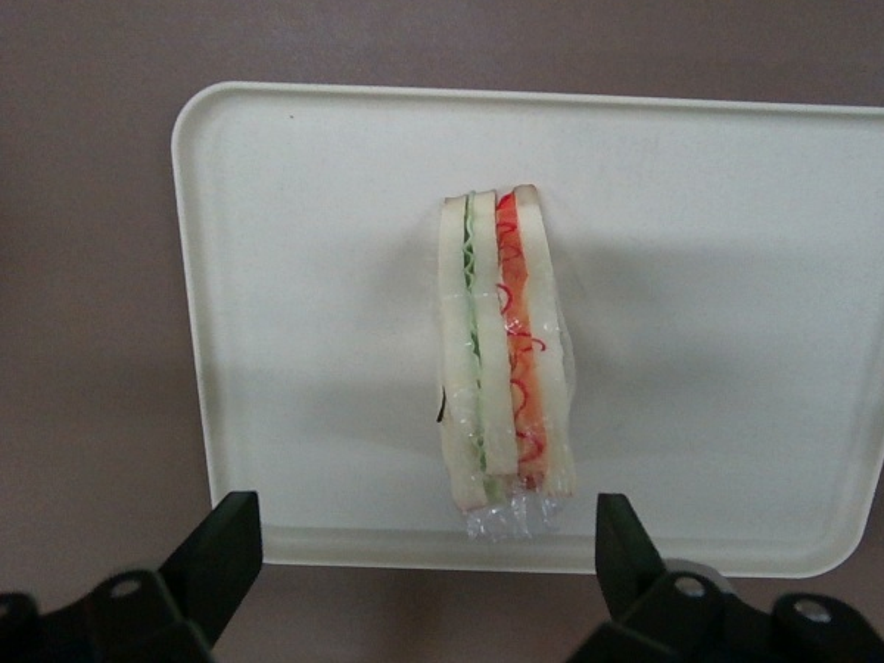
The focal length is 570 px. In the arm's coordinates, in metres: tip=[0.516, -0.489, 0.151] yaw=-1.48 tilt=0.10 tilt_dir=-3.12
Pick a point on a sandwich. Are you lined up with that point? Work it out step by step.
Sandwich: at (501, 357)
Spot straight below the gripper: (445, 402)
Offset right in the picture ~ 0.023 m
Offset up in the picture ~ 0.016 m
Picture right, in the arm's axes = (cos(yaw), sin(yaw)) = (cos(-1.48), sin(-1.48)) = (0.091, -0.996)
Picture up, in the arm's axes = (-sin(yaw), cos(yaw)) = (0.996, 0.091)
Move = offset right * picture right + offset up * picture up = 0.023 * (0.091, -0.996) + 0.016 * (0.996, 0.091) = (0.018, -0.021) m
New position = tip + move = (0.516, -0.489) + (0.018, -0.021) = (0.534, -0.510) m
Distance to move = sqrt(0.018**2 + (-0.021)**2) = 0.028 m
Lined up (within 0.02 m)? 0.028 >= 0.02, so no
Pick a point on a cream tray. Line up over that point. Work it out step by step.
Cream tray: at (295, 251)
Spot straight below the gripper: (445, 402)
Offset right in the picture ~ -0.080 m
Offset up in the picture ~ 0.049 m
Picture right, in the arm's axes = (cos(yaw), sin(yaw)) = (cos(-1.48), sin(-1.48)) = (0.091, -0.996)
Picture up, in the arm's axes = (-sin(yaw), cos(yaw)) = (0.996, 0.091)
Move = offset right * picture right + offset up * picture up = -0.080 * (0.091, -0.996) + 0.049 * (0.996, 0.091) = (0.042, 0.084) m
New position = tip + move = (0.516, -0.489) + (0.042, 0.084) = (0.558, -0.405) m
Distance to move = sqrt(0.042**2 + 0.084**2) = 0.094 m
Already lined up (within 0.02 m)? 0.094 >= 0.02, so no
